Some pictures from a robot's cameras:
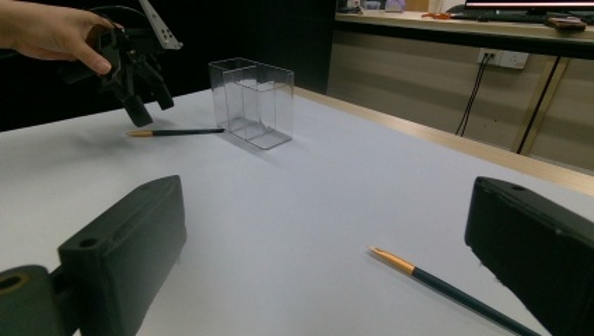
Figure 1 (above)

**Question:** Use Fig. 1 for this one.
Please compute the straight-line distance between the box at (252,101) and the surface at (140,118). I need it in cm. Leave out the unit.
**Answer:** 15.5

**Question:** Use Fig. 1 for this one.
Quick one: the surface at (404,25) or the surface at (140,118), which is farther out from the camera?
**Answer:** surface at (404,25)

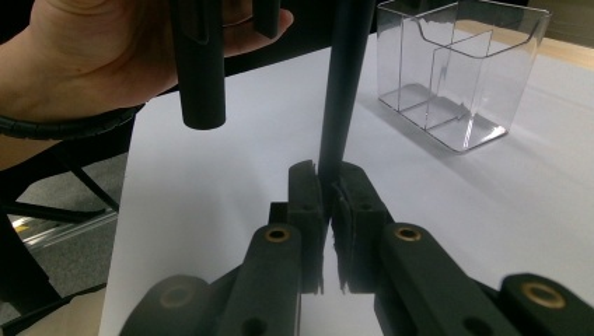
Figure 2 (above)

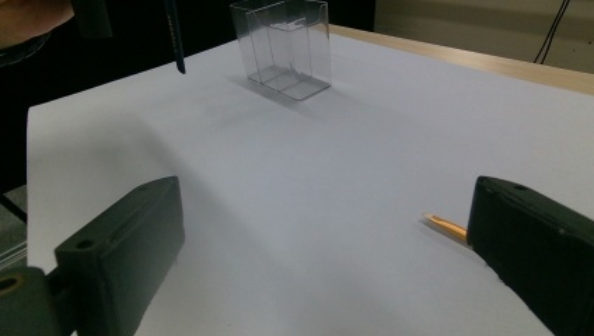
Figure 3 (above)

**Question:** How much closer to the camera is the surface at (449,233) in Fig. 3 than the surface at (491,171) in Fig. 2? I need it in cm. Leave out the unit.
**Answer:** 3.5

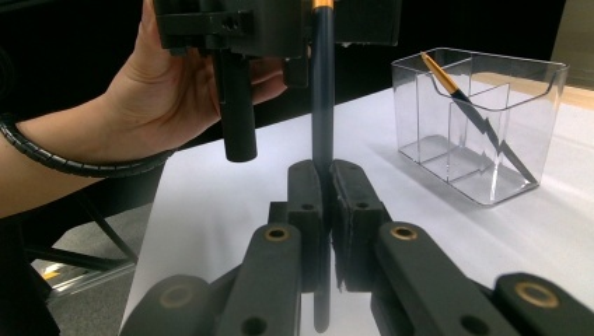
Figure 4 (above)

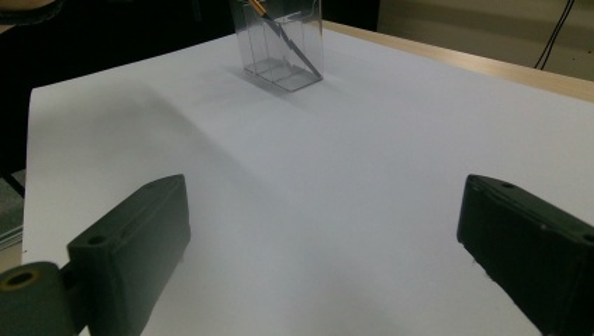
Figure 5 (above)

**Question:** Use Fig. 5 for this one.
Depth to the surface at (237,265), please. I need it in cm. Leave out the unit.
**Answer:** 20.1

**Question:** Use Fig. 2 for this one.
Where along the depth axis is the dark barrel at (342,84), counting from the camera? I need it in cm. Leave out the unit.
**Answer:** 7.2

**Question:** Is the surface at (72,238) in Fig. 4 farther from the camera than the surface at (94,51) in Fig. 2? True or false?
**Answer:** True

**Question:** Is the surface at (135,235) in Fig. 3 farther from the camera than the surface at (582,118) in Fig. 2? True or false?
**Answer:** False

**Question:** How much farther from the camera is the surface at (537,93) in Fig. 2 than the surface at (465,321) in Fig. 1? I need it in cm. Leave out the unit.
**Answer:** 9.6

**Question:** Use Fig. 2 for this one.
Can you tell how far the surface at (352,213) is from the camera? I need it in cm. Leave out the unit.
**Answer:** 7.4

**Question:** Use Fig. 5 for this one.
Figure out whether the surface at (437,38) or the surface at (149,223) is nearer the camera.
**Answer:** surface at (149,223)

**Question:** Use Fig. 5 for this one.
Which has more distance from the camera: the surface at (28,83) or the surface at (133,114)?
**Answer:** surface at (28,83)

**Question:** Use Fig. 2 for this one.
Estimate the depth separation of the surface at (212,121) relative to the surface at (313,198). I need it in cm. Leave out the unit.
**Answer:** 9.1

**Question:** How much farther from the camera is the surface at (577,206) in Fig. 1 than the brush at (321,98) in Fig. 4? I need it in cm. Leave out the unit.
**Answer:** 23.4

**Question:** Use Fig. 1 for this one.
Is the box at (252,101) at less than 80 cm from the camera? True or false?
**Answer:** True

